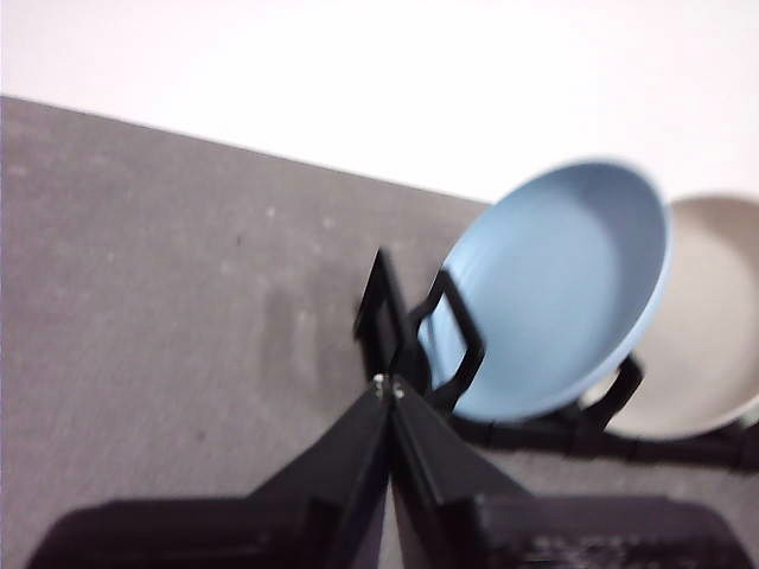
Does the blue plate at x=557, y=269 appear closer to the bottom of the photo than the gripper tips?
No.
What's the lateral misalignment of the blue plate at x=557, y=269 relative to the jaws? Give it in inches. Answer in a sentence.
I need to move sideways to line up with the blue plate, and the move is 4.9 inches to the right.
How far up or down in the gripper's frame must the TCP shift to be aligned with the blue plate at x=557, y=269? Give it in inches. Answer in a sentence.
For the arm to point straight at the blue plate at x=557, y=269, its up/down shift in gripper coordinates is 2.2 inches down.
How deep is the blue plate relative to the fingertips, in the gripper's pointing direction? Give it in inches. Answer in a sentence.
Depth-wise, along the approach, the blue plate lies in front of the fingers by 10.1 inches.
